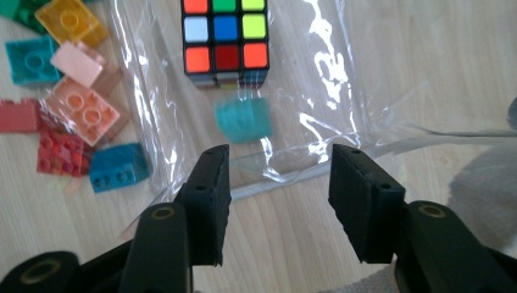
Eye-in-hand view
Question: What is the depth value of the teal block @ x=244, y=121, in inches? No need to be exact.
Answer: 9

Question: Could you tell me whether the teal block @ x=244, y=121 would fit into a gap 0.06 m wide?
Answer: Yes.

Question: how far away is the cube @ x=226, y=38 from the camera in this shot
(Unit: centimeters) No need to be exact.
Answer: 17

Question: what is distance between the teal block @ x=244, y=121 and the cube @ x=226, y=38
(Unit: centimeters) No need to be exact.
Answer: 7

